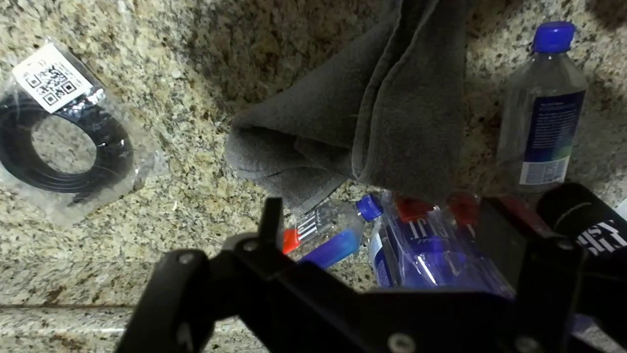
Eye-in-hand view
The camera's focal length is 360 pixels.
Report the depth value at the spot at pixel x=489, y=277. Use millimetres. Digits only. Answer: 356
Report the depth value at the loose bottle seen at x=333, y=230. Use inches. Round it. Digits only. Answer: 18
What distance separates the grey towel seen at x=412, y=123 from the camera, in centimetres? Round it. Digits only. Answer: 33
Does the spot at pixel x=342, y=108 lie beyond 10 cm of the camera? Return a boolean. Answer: true
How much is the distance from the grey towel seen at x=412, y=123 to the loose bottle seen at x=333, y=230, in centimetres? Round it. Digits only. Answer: 19
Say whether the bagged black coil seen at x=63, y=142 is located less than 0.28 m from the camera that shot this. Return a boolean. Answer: false
